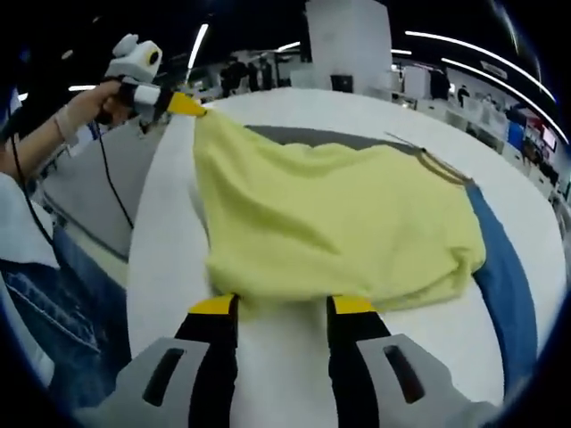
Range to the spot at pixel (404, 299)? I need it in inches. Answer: Measured from the camera, the spot at pixel (404, 299) is 4.5 inches away.
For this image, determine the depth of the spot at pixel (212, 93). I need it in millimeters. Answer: From the viewpoint of this photo, the spot at pixel (212, 93) is 4202 millimeters away.
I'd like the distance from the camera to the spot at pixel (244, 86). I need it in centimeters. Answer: Seen from the camera, the spot at pixel (244, 86) lies at a depth of 425.5 centimeters.
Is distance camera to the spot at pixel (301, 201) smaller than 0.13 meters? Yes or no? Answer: no
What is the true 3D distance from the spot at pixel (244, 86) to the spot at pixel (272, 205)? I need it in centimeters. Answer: A string stretched from the spot at pixel (244, 86) to the spot at pixel (272, 205) would measure 548.9 centimeters.
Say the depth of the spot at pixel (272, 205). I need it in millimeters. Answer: The range from the camera to the spot at pixel (272, 205) is 176 millimeters.
